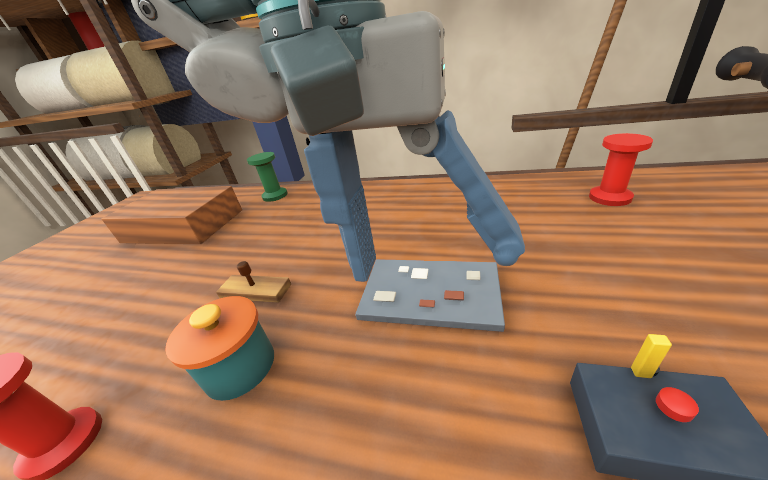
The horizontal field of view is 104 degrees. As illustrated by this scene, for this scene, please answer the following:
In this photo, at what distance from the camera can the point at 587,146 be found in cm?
227.7

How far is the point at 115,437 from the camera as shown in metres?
0.374

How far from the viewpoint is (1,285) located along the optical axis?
73.1 cm

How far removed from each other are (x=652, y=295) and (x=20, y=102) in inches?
152.72

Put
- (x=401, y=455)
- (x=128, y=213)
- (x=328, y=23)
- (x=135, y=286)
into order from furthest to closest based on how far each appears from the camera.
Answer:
(x=128, y=213) > (x=135, y=286) > (x=401, y=455) > (x=328, y=23)

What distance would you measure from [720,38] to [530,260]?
2.491 m

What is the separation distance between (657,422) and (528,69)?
238.5 cm

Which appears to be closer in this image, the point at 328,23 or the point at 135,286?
the point at 328,23

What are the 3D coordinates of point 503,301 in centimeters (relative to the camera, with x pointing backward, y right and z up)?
(-46.7, 18.6, -9.6)

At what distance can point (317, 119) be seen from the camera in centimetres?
10.6

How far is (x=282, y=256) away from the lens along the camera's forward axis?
66.2 cm

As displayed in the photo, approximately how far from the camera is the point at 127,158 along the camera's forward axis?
6.053 ft

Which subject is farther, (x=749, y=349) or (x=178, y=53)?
(x=178, y=53)

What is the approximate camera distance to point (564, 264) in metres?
0.516

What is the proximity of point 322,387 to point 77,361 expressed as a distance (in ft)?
1.416

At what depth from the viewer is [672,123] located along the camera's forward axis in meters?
2.082

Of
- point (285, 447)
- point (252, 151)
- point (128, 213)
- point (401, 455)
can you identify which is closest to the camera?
point (401, 455)

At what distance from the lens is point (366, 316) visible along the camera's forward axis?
0.466 m

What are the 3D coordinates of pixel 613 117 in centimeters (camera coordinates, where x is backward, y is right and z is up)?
(-129.0, 98.8, 52.7)

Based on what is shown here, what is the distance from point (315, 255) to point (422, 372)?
35.4cm

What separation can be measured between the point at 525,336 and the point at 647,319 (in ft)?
0.541

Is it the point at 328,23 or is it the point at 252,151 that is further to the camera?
the point at 252,151

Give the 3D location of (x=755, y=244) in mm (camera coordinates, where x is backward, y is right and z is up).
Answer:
(-492, 610, -7)
